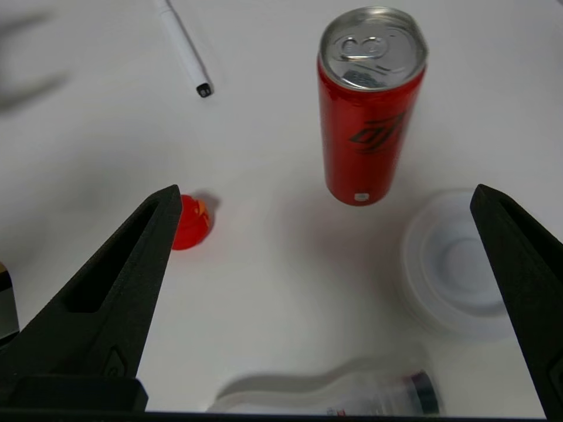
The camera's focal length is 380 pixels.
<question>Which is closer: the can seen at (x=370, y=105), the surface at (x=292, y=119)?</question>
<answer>Between the can seen at (x=370, y=105) and the surface at (x=292, y=119), the one closer to the camera is the can seen at (x=370, y=105).</answer>
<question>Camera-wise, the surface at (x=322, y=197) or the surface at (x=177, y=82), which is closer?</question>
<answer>For the surface at (x=322, y=197) versus the surface at (x=177, y=82), closer to the camera is the surface at (x=322, y=197).</answer>
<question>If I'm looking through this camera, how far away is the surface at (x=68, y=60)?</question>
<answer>From the lens, the surface at (x=68, y=60) is about 416 mm away.</answer>
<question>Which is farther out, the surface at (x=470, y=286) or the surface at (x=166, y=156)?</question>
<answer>Comparing how far the surface at (x=470, y=286) and the surface at (x=166, y=156) are from the camera, the farther is the surface at (x=166, y=156).</answer>
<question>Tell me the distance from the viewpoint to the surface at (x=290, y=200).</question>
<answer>Along the camera's viewing axis, the surface at (x=290, y=200) is 326 mm out.</answer>
